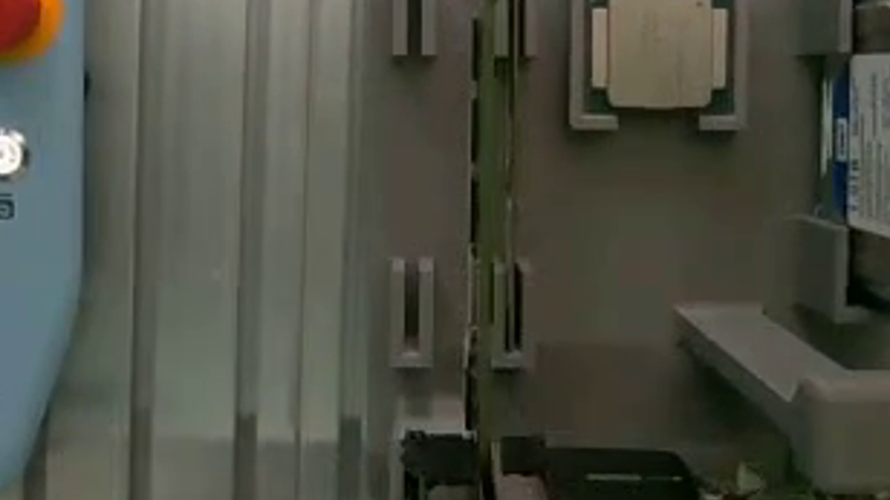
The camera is 43.0 cm above the table.
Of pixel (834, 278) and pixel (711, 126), pixel (834, 278) is higher.
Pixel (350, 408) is 0.0 cm above the table.
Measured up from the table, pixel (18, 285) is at 3.6 cm.
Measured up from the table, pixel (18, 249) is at 3.6 cm.
